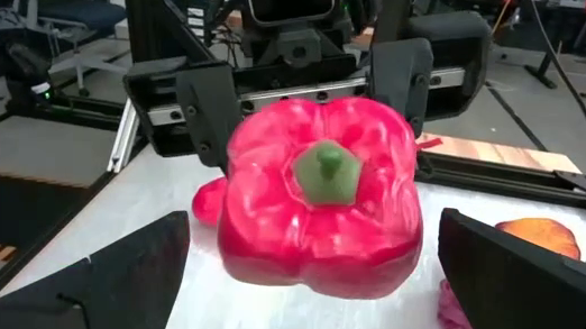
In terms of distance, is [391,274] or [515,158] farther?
[515,158]

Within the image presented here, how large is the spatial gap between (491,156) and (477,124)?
2379 millimetres

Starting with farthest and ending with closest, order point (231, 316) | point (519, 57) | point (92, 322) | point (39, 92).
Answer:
1. point (519, 57)
2. point (39, 92)
3. point (231, 316)
4. point (92, 322)

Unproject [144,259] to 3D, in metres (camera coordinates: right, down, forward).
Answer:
(-0.032, 0.020, 0.076)

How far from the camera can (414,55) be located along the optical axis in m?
0.161

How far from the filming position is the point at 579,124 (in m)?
2.902

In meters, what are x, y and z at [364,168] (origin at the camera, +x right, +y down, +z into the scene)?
(0.021, 0.001, 0.108)

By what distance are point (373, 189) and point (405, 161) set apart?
0.015 metres

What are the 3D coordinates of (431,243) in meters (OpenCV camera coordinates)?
(0.176, 0.100, 0.466)

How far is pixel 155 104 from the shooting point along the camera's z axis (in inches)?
7.51

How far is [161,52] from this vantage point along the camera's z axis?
21.82 inches

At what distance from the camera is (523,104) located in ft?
10.372

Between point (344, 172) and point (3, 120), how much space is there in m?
2.922

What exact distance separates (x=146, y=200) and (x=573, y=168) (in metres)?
0.699

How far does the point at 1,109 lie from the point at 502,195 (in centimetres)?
301.2

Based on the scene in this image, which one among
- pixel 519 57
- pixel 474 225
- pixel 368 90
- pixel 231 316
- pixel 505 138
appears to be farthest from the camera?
pixel 519 57

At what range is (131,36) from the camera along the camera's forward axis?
53.5cm

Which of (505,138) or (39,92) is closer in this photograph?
(39,92)

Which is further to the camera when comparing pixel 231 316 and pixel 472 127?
pixel 472 127

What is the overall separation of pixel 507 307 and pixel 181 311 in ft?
1.083

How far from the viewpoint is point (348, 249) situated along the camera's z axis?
0.098 m

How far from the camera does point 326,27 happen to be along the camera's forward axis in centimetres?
18.5

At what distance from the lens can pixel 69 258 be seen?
1.276ft
